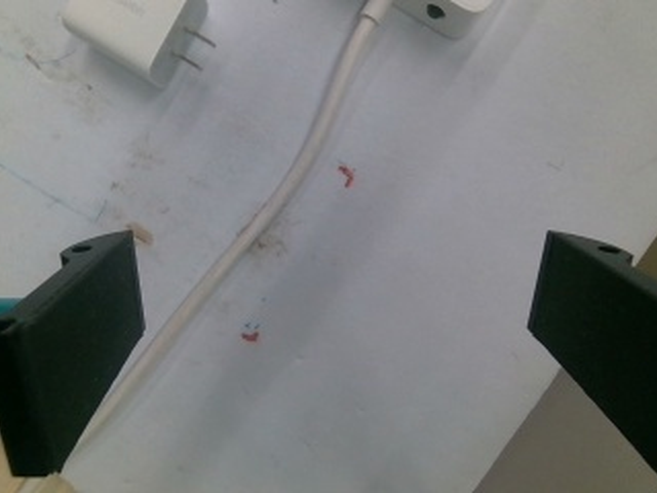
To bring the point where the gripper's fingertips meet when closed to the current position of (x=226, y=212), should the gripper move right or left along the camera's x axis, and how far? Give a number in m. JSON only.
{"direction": "left", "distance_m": 0.053}

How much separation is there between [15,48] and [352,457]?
0.908 ft

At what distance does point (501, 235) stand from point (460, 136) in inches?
2.08

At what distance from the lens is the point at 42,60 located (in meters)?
0.219

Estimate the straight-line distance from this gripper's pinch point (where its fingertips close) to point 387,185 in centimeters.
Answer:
12.1

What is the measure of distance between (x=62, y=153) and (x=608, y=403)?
0.811 feet

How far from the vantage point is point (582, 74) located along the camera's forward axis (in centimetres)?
22.3

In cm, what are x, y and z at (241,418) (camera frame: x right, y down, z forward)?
(-4.7, 9.1, 23.4)

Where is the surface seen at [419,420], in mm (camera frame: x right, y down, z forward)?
(47, 90, 235)

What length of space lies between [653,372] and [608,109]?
0.628 feet

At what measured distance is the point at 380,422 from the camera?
0.771ft

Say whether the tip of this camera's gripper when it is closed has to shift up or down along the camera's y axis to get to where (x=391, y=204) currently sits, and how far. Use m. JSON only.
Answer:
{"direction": "up", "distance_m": 0.029}

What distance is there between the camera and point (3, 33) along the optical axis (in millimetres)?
217

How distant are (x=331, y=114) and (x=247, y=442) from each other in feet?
0.579

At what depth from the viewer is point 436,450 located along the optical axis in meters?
0.236

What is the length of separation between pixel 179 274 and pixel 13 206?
0.097m

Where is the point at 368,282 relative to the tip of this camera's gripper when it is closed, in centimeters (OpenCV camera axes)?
(1.9, 1.1, 11.5)

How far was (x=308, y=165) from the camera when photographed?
0.223 meters

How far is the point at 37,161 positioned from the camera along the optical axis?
8.76 inches

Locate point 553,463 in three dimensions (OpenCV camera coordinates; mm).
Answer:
(115, 111, 236)

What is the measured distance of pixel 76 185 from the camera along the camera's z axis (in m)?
0.224

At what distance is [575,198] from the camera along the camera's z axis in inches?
8.94
